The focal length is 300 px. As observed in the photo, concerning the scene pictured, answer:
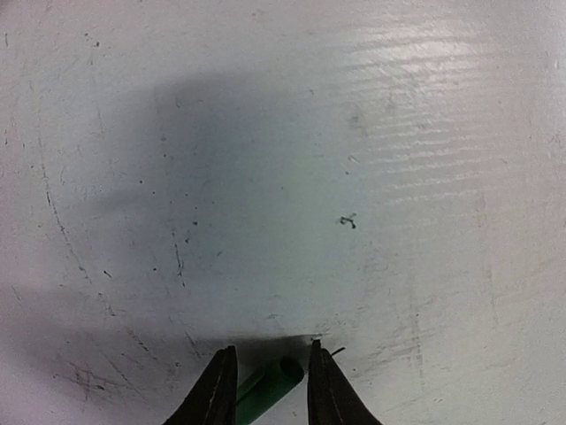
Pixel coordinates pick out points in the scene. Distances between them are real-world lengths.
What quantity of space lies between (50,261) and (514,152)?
163 mm

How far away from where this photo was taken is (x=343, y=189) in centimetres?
7.5

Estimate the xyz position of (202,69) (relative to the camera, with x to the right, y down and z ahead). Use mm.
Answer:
(-18, -34, 68)

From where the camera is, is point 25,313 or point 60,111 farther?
point 25,313

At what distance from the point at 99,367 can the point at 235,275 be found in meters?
0.097

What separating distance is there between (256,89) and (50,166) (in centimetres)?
7.4

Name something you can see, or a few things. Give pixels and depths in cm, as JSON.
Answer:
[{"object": "short green cylinder", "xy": [265, 394], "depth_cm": 9.2}]

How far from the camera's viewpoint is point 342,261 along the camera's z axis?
0.268 feet

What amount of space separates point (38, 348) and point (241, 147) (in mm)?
163

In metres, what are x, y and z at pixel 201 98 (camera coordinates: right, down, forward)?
(-0.019, -0.027, 0.071)

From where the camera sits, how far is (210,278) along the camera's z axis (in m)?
0.088

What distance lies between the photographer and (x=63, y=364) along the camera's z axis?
120 mm

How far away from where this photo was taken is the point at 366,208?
0.249ft

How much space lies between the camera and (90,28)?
0.066 m

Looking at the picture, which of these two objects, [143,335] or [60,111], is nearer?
[60,111]

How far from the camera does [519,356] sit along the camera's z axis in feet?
0.294

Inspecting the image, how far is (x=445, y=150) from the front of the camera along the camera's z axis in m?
0.069
